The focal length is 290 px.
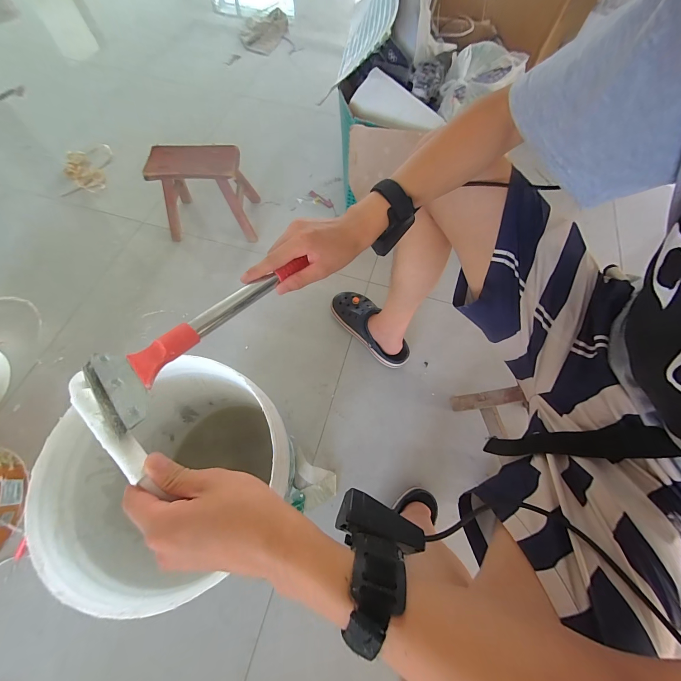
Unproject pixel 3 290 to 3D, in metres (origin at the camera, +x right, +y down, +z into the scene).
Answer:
(-1.048, -0.155, 0.914)

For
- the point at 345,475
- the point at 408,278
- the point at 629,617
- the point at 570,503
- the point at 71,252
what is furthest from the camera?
the point at 71,252

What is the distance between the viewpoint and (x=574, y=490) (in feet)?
1.089

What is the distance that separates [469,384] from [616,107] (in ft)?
2.115

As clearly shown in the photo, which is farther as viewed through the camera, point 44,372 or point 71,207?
point 71,207

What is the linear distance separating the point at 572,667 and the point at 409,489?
0.559 meters

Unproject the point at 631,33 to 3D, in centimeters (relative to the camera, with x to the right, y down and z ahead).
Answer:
(22.3, -23.6, 22.6)

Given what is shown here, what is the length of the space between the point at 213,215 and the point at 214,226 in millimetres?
33

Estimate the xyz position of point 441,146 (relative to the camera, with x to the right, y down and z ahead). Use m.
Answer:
(0.124, -0.238, 0.360)

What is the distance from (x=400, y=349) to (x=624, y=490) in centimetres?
52.1

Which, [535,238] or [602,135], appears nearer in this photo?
[602,135]

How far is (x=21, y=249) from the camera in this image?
964 mm

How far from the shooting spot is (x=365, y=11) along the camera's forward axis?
893 mm

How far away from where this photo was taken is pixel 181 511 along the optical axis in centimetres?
20.1

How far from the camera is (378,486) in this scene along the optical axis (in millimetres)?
704

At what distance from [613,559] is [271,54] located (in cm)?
227.5

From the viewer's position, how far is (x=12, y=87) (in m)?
1.370

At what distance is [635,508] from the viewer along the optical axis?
29.7 centimetres

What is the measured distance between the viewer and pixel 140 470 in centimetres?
22.9

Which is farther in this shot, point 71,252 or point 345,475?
point 71,252

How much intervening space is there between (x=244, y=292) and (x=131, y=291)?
0.779 meters

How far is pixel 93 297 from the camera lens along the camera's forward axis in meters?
0.881

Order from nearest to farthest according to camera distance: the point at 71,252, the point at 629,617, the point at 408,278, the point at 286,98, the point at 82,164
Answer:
the point at 629,617 → the point at 408,278 → the point at 71,252 → the point at 82,164 → the point at 286,98
